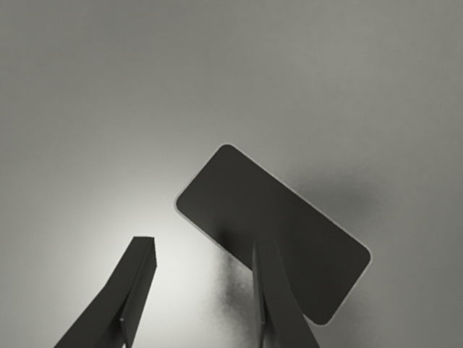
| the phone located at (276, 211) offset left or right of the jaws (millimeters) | 45 to the right |
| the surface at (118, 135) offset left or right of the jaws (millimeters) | 85 to the left |
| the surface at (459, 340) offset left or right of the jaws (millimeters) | 176 to the right |
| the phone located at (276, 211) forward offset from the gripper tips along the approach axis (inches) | 4.1 |
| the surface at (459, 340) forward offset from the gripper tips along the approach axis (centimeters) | 5.4 |
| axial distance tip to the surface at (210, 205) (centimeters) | 10.6 |
